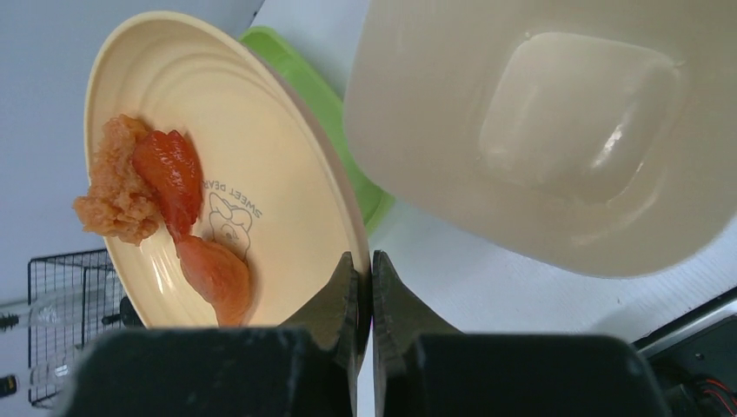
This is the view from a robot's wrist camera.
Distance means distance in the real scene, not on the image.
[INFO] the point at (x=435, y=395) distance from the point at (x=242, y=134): 6.2in
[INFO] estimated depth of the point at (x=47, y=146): 25.3in
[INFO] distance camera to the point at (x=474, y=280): 18.5in
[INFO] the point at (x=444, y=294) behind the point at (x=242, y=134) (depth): 12.9in
